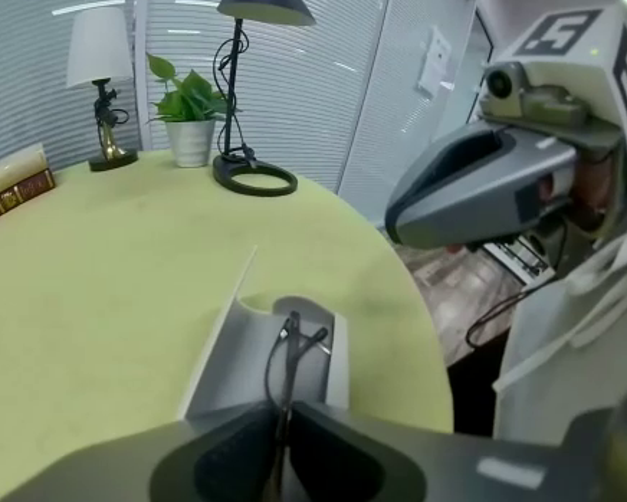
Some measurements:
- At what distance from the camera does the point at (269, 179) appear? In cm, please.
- 43.0 centimeters
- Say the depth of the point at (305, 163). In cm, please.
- 118.5 centimeters
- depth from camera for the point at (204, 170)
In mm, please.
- 420 millimeters
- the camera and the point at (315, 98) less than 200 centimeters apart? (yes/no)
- Yes
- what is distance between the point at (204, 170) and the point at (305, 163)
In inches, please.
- 33.2 inches
